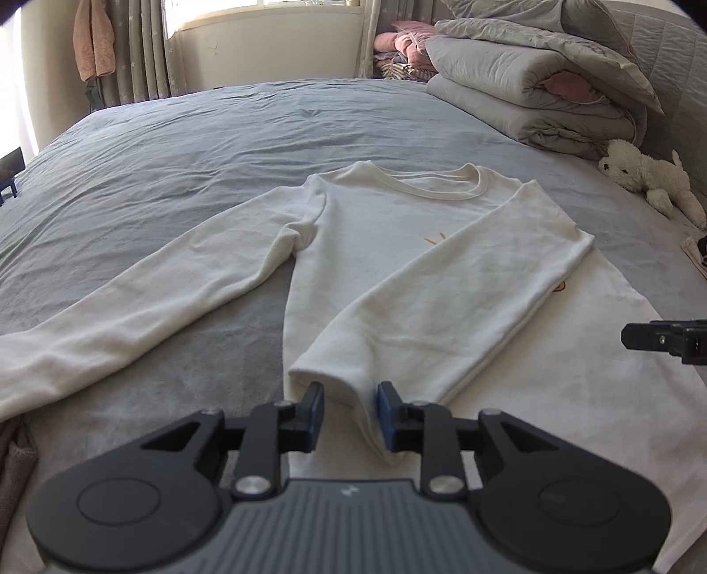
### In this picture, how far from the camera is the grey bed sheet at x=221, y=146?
~47.2cm

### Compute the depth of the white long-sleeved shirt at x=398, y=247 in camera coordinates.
~26.7cm

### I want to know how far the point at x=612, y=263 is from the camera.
~29.0cm

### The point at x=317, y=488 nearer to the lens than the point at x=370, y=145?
yes

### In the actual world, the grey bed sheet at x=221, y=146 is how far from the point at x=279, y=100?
~39.1cm

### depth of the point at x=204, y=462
~7.1cm

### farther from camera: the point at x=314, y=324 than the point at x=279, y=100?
no

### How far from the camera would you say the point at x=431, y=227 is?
~29.5cm

